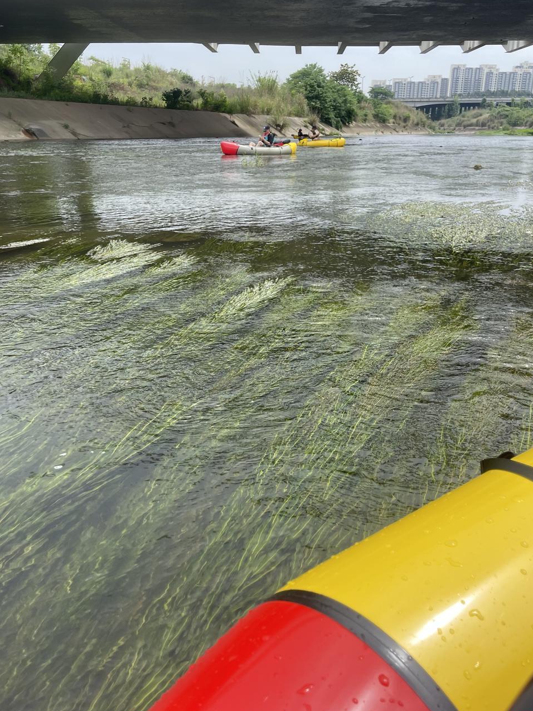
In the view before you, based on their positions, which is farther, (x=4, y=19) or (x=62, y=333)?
(x=4, y=19)

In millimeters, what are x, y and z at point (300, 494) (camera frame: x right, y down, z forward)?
(127, 525, 2081)

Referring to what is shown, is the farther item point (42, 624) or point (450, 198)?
point (450, 198)

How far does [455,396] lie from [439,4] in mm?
20121

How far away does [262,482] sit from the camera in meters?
2.15

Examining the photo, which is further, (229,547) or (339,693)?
(229,547)

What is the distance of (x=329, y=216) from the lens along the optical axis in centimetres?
755

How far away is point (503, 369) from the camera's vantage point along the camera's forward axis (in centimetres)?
301

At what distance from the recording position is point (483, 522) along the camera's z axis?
4.11ft

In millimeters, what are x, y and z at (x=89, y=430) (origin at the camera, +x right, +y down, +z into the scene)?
(-790, 333, 2459)

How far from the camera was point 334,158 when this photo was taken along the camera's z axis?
18.6m

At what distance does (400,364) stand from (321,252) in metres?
2.75

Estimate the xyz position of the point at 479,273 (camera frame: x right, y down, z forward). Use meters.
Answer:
(1.89, -0.73, 4.89)

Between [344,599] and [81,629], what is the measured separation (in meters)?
0.87

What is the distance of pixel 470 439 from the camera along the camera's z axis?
7.87 ft

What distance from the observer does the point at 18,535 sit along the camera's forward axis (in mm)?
1871

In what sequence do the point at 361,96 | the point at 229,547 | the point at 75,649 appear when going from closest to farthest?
the point at 75,649
the point at 229,547
the point at 361,96

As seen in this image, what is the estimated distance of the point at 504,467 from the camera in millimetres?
1471

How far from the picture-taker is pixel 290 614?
3.49 feet

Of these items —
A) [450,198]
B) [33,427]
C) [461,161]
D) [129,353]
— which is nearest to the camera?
[33,427]

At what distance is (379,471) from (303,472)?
1.01 ft

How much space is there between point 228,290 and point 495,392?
231cm

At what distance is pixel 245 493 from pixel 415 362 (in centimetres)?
146
